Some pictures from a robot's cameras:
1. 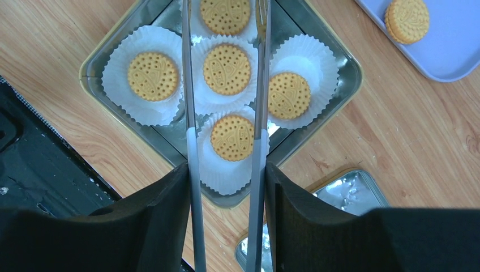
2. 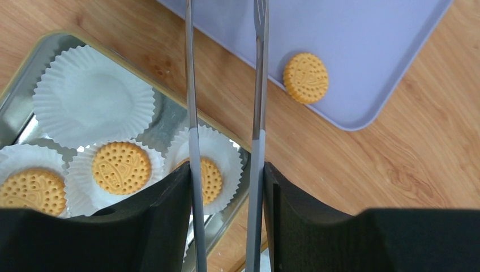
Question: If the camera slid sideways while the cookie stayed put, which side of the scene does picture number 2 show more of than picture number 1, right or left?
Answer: Left

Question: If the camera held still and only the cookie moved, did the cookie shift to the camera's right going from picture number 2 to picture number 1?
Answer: No

